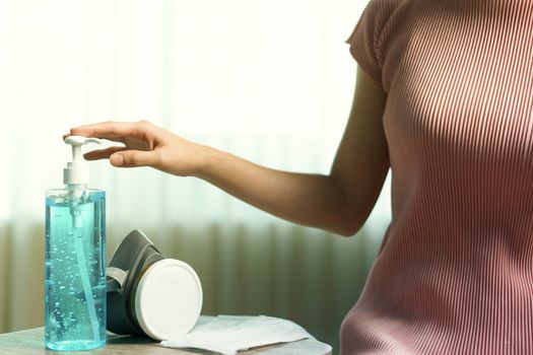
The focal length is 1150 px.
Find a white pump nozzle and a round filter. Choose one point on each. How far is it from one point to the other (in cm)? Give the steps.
White pump nozzle: pixel (77, 161), depth ≈ 118.3 cm
Round filter: pixel (168, 299), depth ≈ 124.8 cm
Offset in the image plane ≈ 17.3 cm
Depth offset = 124.8 − 118.3 = 6.5 cm
Total distance = √(offset in the image plane² + depth offset²) = √(17.3² + 6.5²) = 18.5 cm
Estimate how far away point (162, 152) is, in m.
1.253
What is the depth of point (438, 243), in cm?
120.1
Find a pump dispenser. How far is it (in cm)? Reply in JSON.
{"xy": [75, 260], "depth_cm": 119.4}
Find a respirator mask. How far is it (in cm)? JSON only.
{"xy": [150, 291], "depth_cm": 123.1}
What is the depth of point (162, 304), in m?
1.243
